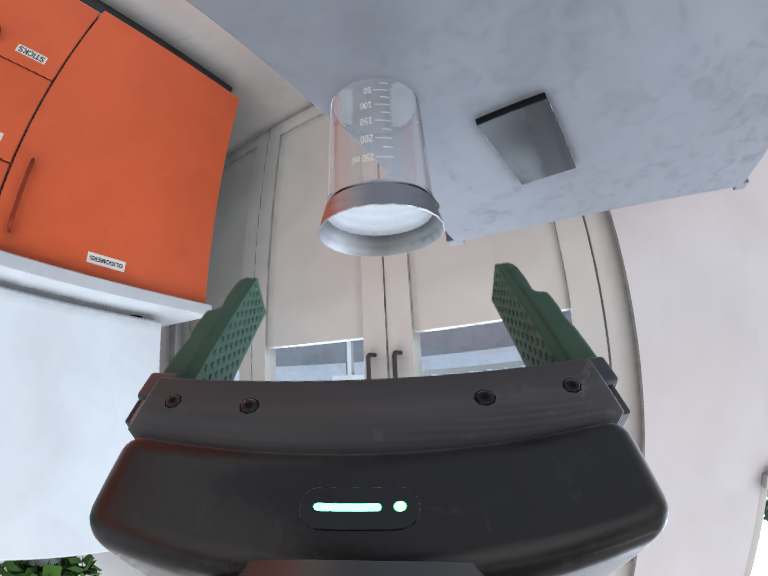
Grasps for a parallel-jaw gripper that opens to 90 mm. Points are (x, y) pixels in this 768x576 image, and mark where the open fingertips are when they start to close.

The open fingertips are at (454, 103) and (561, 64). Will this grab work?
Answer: No

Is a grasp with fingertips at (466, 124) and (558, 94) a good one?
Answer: No

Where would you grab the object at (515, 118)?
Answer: [[491, 158], [573, 129]]

